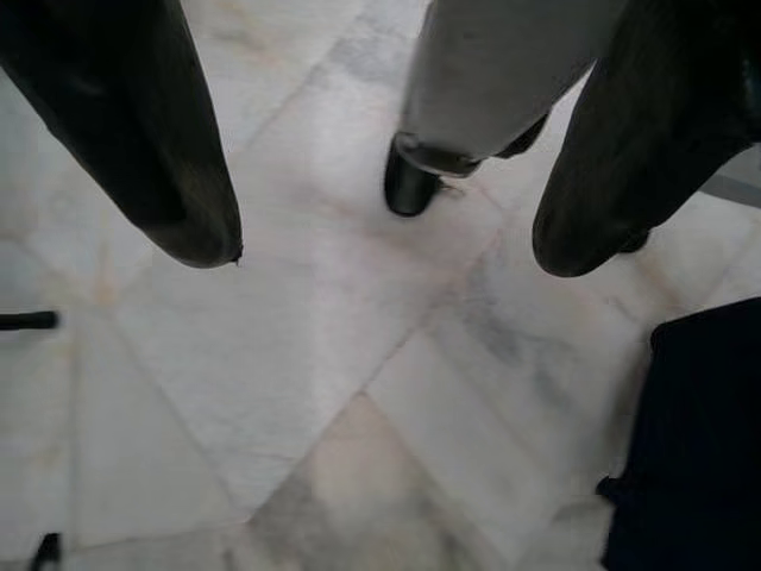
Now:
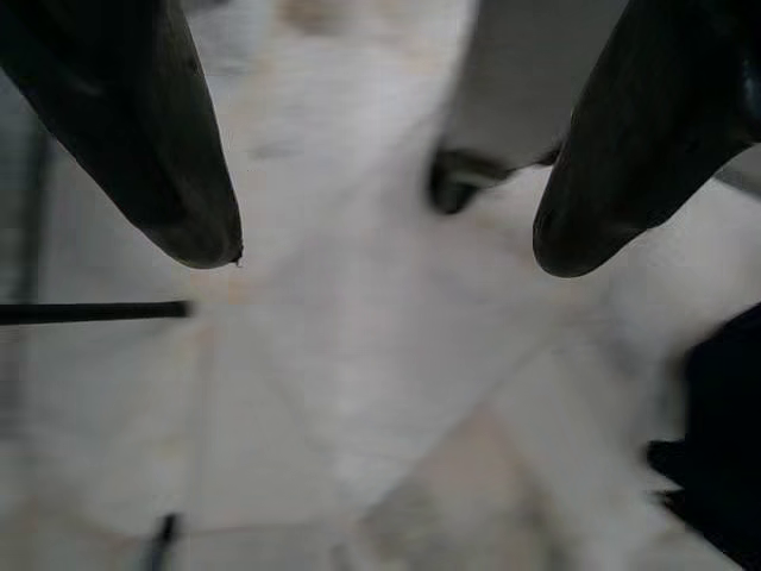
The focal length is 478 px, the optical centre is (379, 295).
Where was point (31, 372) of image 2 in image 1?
out of view
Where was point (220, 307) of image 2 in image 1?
[87, 314]
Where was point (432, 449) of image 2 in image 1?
[312, 443]
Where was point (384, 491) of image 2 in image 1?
[267, 491]
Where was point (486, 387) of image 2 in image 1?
[363, 376]
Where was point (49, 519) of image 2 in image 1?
out of view
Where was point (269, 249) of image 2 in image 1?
[129, 250]
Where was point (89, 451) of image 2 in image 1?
out of view
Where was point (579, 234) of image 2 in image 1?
on the gripper
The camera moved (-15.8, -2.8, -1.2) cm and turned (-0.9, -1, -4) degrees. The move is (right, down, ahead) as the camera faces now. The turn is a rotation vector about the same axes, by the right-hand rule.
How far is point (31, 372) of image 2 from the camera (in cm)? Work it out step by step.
Same point in image 1: out of view, so can't triangulate
Depth ≈ 76.9 cm
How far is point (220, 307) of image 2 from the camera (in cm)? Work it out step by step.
Same point in image 1: (87, 314)
Lens distortion: small
Without the rotation = (87, 314) rotated by (0.9, 1, 4) degrees = (98, 286)
Parallax in x = 98 - 220 = -122 px
Pixels from centre = 98 - 379 = -281 px
Depth = (focal length × move right - pixels from centre × move ahead) / parallax = (478 × (-15.8) - (-281) × (-1.2)) / (-122) = (-7552.4 - 337.2) / (-122) = -7889.6 / (-122) = 64.7 cm
